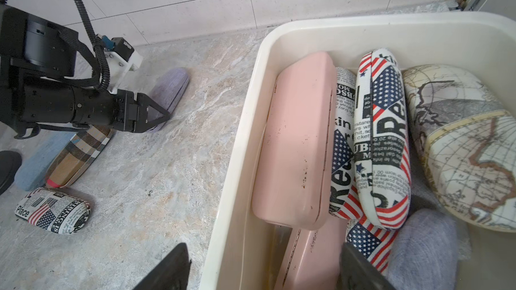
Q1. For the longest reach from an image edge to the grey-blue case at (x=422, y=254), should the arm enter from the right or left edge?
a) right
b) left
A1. b

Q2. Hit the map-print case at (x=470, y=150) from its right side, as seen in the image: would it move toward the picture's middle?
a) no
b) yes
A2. b

